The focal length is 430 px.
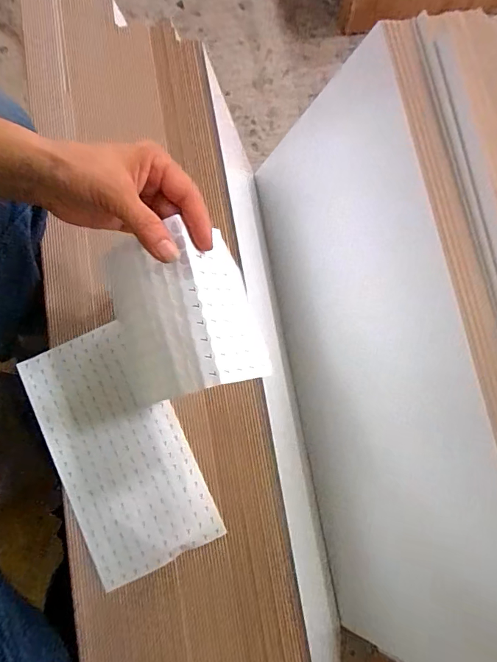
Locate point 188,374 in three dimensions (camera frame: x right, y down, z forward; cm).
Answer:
(-4.2, 3.0, 28.9)

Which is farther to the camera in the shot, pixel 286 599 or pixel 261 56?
pixel 261 56

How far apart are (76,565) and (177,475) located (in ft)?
0.404

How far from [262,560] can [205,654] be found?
97mm

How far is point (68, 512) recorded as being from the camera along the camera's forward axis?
1.274ft

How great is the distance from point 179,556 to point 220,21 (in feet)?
3.310

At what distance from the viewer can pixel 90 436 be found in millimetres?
400

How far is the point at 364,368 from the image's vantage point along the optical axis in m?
0.784

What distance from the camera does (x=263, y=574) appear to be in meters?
0.398

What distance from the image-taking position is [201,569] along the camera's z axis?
1.294 ft

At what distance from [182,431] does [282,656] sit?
0.221 m

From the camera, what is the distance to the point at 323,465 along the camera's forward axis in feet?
2.650

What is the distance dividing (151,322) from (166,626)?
0.286 m

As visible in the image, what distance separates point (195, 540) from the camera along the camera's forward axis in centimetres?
38.7

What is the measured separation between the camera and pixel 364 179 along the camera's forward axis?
2.278 feet

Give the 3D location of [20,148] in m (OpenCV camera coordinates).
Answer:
(-0.153, -0.123, 0.274)

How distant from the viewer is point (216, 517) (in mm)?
394

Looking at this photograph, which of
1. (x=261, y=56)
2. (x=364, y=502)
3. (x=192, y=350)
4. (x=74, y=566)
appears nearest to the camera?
(x=192, y=350)

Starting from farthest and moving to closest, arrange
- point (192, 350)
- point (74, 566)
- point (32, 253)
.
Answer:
point (32, 253) > point (74, 566) > point (192, 350)

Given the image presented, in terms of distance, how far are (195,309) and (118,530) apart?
0.240m

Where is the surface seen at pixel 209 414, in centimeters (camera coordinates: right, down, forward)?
(-3.9, 8.1, 41.1)

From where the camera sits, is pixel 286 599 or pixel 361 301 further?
pixel 361 301

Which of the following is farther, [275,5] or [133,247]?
[275,5]
